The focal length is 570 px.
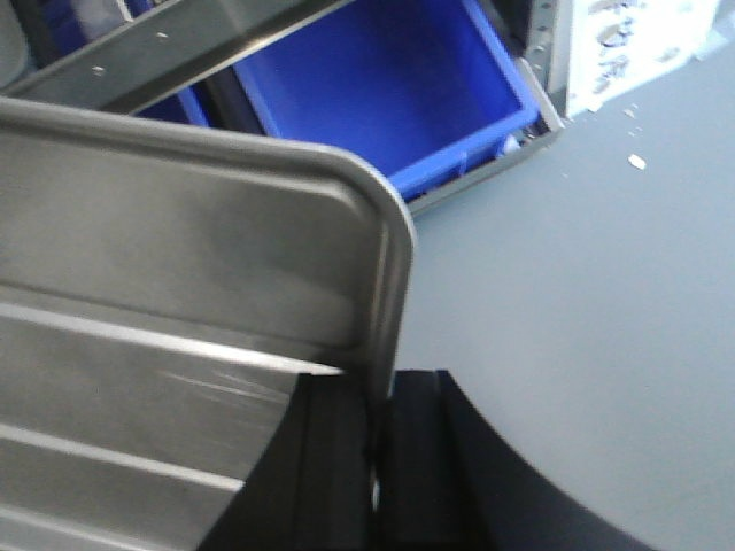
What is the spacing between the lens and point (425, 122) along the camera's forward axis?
1.017 metres

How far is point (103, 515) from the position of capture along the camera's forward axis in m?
0.204

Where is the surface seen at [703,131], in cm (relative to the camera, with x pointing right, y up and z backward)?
(58.9, 21.7, -100.1)

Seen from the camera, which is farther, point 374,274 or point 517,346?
point 517,346

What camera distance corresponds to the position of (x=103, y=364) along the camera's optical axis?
0.153 metres

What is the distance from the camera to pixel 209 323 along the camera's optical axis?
5.46 inches

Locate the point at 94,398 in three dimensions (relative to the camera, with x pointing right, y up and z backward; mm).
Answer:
(-78, -42, -166)

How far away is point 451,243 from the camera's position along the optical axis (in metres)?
1.021

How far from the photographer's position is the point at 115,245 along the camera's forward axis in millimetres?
132

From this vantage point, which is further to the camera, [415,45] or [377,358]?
[415,45]

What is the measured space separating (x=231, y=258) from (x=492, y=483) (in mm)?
74

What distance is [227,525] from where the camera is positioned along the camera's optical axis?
7.0cm

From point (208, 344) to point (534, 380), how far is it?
89.3 centimetres

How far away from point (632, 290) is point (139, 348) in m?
0.941

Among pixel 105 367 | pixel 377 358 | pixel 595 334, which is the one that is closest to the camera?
pixel 377 358

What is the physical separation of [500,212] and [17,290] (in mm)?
925

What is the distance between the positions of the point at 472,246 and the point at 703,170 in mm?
415

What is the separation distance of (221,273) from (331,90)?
952 mm

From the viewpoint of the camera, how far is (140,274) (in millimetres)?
135

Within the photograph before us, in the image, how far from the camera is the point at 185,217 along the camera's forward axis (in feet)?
0.404

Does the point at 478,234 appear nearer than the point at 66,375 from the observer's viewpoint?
No

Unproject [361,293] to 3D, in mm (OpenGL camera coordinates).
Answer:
(-1, -8, -124)

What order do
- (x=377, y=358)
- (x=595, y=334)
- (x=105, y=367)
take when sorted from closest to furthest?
(x=377, y=358), (x=105, y=367), (x=595, y=334)
